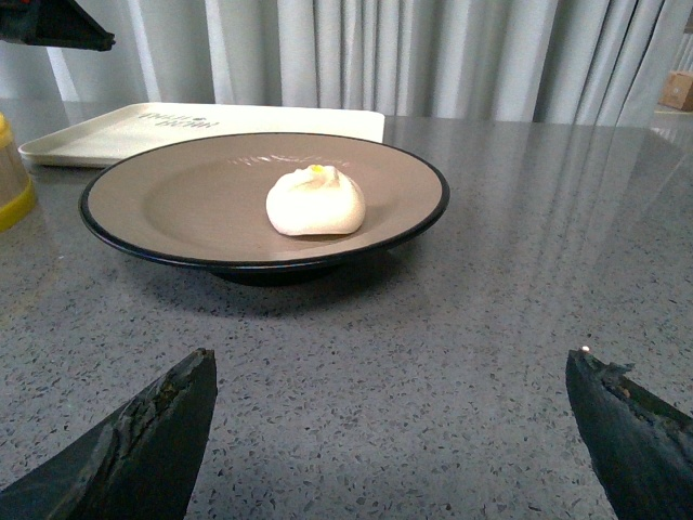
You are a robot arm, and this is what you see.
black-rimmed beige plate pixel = (164,195)
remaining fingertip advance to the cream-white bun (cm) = 15.5
